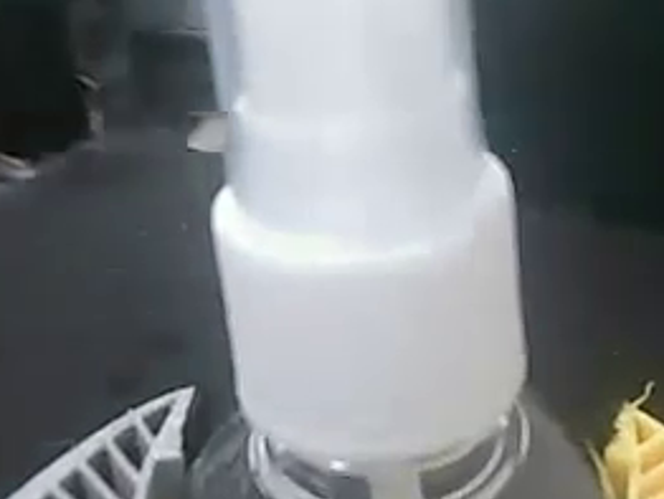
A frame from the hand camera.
The estimated depth of point (64, 122) from the camera is 239.7 cm.
The estimated depth of point (528, 44) from the camera is 63.4 cm.
The estimated depth of point (429, 444) from the camera is 9.7 cm.
The estimated depth of point (525, 267) from the camera is 45.0 cm.
The estimated depth of point (614, 363) from the camera is 38.8 cm.
The estimated depth of point (356, 414) from the camera is 9.6 cm.
The direct distance between point (528, 44) and point (59, 201) works out to 27.1 cm.
The distance from the camera to point (59, 201) is 53.7 cm.
